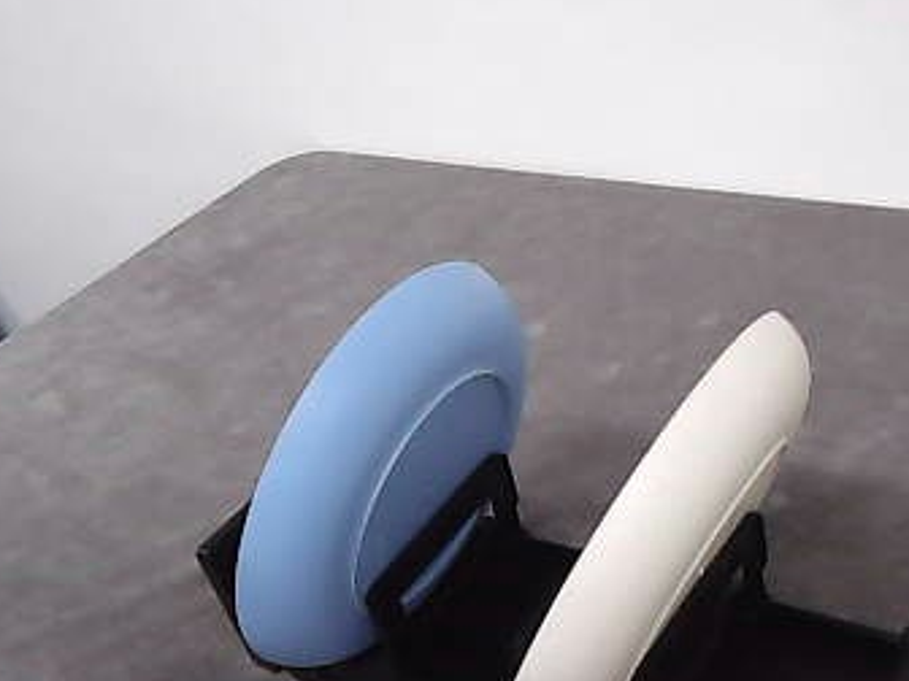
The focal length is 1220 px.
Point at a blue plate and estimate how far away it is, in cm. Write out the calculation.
Position in the image: (415, 395)
Edges: (249, 641), (499, 288)
Apparent size = √((499 - 249)² + (641 - 288)²) = 433 px
Actual size ≈ 18.4 cm
Depth = focal length · actual size / apparent size = 1220 · 18.4 / 433 = 51.8 cm
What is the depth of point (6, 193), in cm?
152.6
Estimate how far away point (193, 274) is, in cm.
98.9
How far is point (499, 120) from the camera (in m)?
0.985
